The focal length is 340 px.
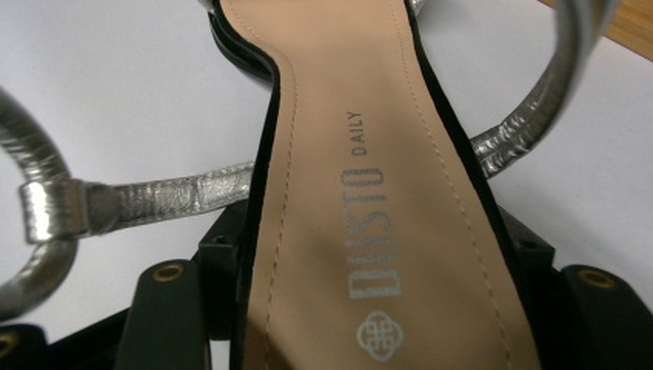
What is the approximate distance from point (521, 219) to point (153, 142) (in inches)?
5.67

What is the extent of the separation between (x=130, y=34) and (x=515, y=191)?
0.189 m

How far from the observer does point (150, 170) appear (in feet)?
0.442

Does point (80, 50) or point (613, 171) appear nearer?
point (613, 171)

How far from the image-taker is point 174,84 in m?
0.151

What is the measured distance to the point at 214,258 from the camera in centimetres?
7.0

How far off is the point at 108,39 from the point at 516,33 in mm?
194

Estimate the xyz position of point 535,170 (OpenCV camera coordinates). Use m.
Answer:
(0.073, -0.005, 0.116)

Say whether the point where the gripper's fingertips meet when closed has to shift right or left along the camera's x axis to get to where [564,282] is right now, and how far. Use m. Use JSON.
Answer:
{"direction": "right", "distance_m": 0.037}

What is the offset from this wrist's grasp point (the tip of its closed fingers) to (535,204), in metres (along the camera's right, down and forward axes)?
(0.063, 0.000, 0.002)

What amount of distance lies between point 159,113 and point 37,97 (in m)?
0.065

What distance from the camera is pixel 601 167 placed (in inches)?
4.60

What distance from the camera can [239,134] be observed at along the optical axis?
137 millimetres

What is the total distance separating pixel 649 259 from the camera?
10.5 centimetres

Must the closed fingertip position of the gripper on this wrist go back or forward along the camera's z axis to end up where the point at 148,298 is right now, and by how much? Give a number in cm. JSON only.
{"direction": "back", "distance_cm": 5.4}

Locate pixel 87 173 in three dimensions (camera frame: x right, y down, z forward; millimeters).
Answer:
(-99, -5, 137)

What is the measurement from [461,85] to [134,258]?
13.8 cm

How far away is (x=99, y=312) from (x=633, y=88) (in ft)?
0.684

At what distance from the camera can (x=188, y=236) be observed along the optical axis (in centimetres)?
10.6

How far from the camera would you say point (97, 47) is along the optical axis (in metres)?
0.166

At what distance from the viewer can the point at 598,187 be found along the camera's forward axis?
0.374 ft

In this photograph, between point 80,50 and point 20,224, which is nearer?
point 20,224

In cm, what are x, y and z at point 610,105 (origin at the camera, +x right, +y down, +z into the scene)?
(10.8, -3.0, 12.6)

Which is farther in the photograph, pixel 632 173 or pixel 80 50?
pixel 80 50

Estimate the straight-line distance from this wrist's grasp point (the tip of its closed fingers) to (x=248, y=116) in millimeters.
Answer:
60
